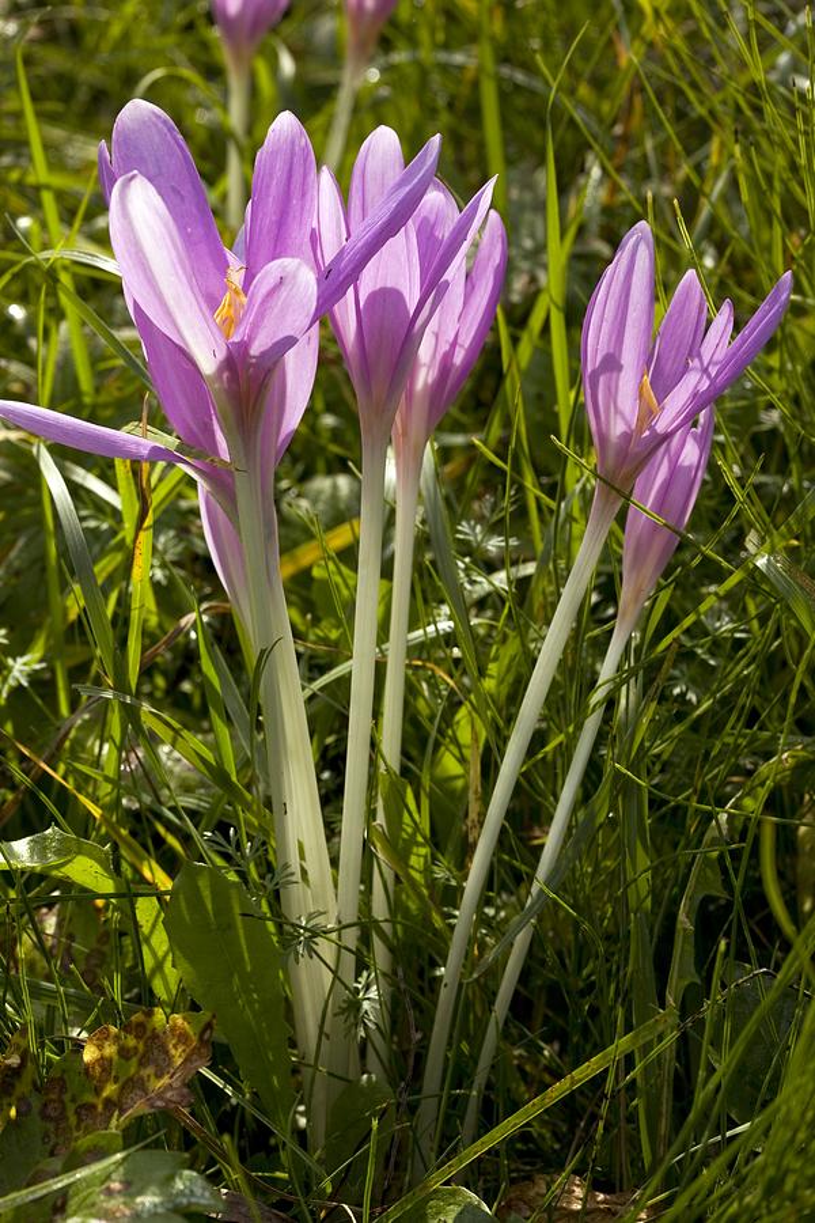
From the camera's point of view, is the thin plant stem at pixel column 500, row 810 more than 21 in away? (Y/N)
N
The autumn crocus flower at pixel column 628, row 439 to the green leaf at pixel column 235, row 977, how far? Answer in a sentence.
The autumn crocus flower at pixel column 628, row 439 and the green leaf at pixel column 235, row 977 sit about 5.0 in from each other.
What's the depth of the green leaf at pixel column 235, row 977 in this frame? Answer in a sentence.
Measured from the camera, the green leaf at pixel column 235, row 977 is 15.6 in away.
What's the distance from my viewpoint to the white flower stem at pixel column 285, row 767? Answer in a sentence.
The camera sees the white flower stem at pixel column 285, row 767 at a depth of 15.7 in.
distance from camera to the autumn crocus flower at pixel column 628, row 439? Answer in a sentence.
From the viewpoint of this photo, the autumn crocus flower at pixel column 628, row 439 is 15.4 in away.
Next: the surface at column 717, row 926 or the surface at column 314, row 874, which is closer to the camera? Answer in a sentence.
In this photo, of the surface at column 717, row 926 and the surface at column 314, row 874, the one closer to the camera is the surface at column 314, row 874.
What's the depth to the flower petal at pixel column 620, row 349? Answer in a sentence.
The flower petal at pixel column 620, row 349 sits 15.2 in from the camera.
